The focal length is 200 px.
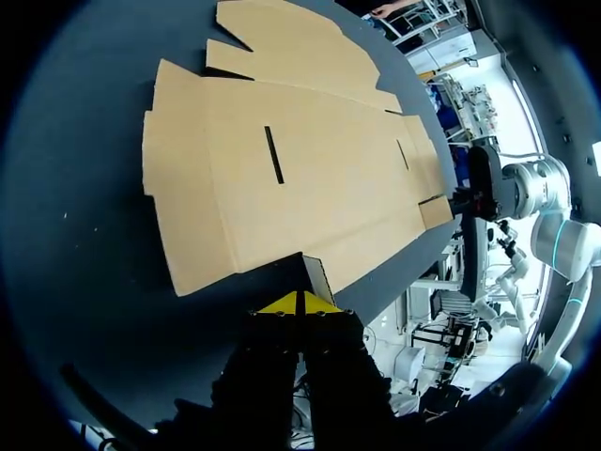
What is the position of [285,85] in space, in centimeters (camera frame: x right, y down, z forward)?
(-1.5, -11.5, 14.1)

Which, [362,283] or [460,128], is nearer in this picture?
[362,283]

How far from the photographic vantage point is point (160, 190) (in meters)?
0.085

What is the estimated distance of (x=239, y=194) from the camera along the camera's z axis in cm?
11.3

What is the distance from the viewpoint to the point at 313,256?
139mm

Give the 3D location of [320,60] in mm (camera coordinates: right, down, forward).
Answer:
(21, -186, 174)

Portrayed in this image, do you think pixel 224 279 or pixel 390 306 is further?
pixel 390 306

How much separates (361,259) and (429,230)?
19.7cm

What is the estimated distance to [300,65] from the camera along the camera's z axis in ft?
0.509

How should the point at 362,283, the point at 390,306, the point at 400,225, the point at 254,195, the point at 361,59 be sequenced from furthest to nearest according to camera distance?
the point at 390,306 → the point at 361,59 → the point at 400,225 → the point at 362,283 → the point at 254,195

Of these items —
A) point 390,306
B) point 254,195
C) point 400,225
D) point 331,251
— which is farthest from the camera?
point 390,306

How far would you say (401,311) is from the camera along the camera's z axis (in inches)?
62.56

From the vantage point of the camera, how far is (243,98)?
0.119 meters

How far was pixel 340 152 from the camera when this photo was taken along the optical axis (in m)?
0.168

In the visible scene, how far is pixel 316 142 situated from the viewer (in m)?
0.153

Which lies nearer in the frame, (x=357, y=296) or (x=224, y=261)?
(x=224, y=261)

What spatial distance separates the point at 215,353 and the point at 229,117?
0.492ft

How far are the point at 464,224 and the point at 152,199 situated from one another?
137.9 cm

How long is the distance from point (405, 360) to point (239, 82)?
2.396 m

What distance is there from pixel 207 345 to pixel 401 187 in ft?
0.840

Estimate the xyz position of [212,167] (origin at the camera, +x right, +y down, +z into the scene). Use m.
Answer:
(-0.052, -0.031, 0.104)

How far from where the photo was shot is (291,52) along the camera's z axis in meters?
0.151

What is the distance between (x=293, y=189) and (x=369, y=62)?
1.014ft
